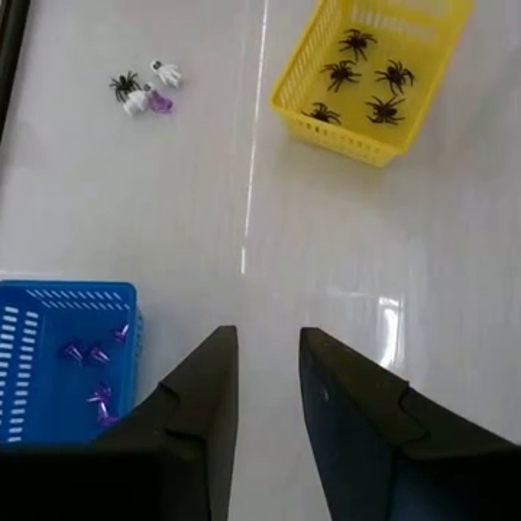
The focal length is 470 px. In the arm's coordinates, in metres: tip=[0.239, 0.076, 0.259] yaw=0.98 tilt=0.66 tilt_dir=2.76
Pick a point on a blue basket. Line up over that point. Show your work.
Blue basket: at (31, 410)
Where the gripper would land: (297, 390)
Offset right in the picture ~ -0.210 m
Offset up in the picture ~ -0.015 m
Picture right, in the arm's axes = (cos(yaw), sin(yaw)) = (cos(0.98), sin(0.98)) = (0.557, 0.830)
Picture up, in the arm's axes = (-sin(yaw), cos(yaw)) = (-0.830, 0.557)
Move = offset right * picture right + offset up * picture up = -0.210 * (0.557, 0.830) + (-0.015) * (-0.830, 0.557) = (-0.105, -0.183) m
New position = tip + move = (0.239, 0.076) + (-0.105, -0.183) = (0.134, -0.107) m
Distance to move = sqrt((-0.105)**2 + (-0.183)**2) = 0.211 m
Lined up to begin with (within 0.02 m)? 0.211 >= 0.02, so no
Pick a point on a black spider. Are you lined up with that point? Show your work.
Black spider: at (356, 42)
Where the gripper would land: (297, 390)
Offset right in the picture ~ 0.067 m
Offset up in the picture ~ 0.302 m
Picture right, in the arm's axes = (cos(yaw), sin(yaw)) = (cos(0.98), sin(0.98)) = (0.557, 0.830)
Picture up, in the arm's axes = (-sin(yaw), cos(yaw)) = (-0.830, 0.557)
Move = offset right * picture right + offset up * picture up = 0.067 * (0.557, 0.830) + 0.302 * (-0.830, 0.557) = (-0.213, 0.224) m
New position = tip + move = (0.239, 0.076) + (-0.213, 0.224) = (0.026, 0.300) m
Distance to move = sqrt((-0.213)**2 + 0.224**2) = 0.309 m
Lined up (within 0.02 m)? 0.309 >= 0.02, so no
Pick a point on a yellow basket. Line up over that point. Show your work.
Yellow basket: at (414, 26)
Where the gripper would land: (297, 390)
Offset right in the picture ~ 0.116 m
Offset up in the picture ~ 0.302 m
Picture right, in the arm's axes = (cos(yaw), sin(yaw)) = (cos(0.98), sin(0.98)) = (0.557, 0.830)
Picture up, in the arm's axes = (-sin(yaw), cos(yaw)) = (-0.830, 0.557)
Move = offset right * picture right + offset up * picture up = 0.116 * (0.557, 0.830) + 0.302 * (-0.830, 0.557) = (-0.186, 0.264) m
New position = tip + move = (0.239, 0.076) + (-0.186, 0.264) = (0.053, 0.340) m
Distance to move = sqrt((-0.186)**2 + 0.264**2) = 0.323 m
Lined up to begin with (within 0.02 m)? 0.323 >= 0.02, so no
